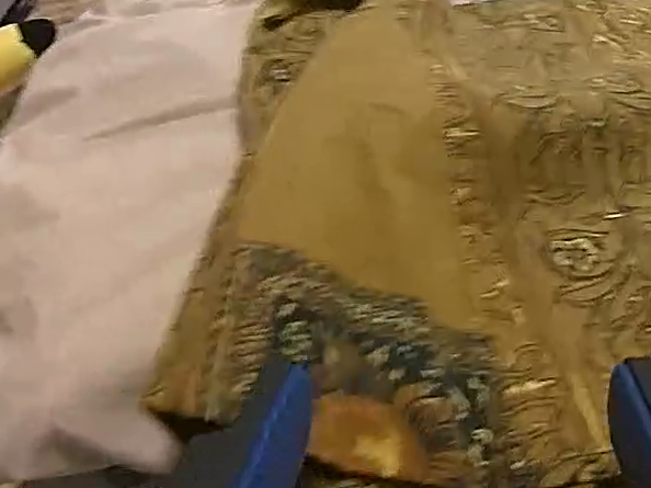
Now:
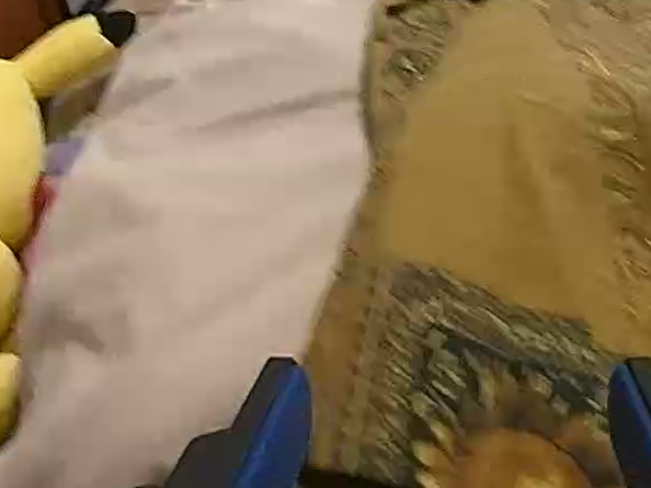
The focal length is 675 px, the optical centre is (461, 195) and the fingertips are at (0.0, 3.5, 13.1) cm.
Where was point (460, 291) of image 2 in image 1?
[309, 272]
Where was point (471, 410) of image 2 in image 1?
[317, 375]
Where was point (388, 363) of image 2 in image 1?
[244, 332]
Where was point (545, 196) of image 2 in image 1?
[392, 190]
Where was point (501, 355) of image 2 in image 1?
[343, 328]
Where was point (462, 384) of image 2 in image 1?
[308, 352]
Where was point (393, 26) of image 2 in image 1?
[270, 38]
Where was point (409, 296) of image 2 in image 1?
[264, 276]
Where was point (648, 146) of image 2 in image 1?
[492, 143]
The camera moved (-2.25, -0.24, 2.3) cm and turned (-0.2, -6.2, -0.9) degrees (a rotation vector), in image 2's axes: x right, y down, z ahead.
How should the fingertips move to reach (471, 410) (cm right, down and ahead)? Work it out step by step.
Match in image 1: (317, 375)
Lens distortion: too large to triangulate
Estimated depth ≈ 14.1 cm
Right of the camera = (x - centre x) * depth / focal length = (471 - 461) * 14.1 / 675 = 0.2 cm
Down from the camera = (y - centre y) * depth / focal length = (410 - 195) * 14.1 / 675 = 4.5 cm
Offset = (right, down, depth) - fingertips = (0.2, 4.5, 14.1) - (0.0, 3.5, 13.1) = (0.2, 1.0, 1.0) cm
If I closed now, would that point be between the fingertips? maybe
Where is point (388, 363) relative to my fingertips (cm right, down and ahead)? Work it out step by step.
Match in image 1: (244, 332)
Lens distortion: too large to triangulate
Estimated depth ≈ 14.2 cm
Right of the camera = (x - centre x) * depth / focal length = (388 - 461) * 14.2 / 675 = -1.5 cm
Down from the camera = (y - centre y) * depth / focal length = (363 - 195) * 14.2 / 675 = 3.5 cm
Offset = (right, down, depth) - fingertips = (-1.5, 3.5, 14.2) - (0.0, 3.5, 13.1) = (-1.5, 0.0, 1.1) cm
If I closed now, would that point be between the fingertips? maybe
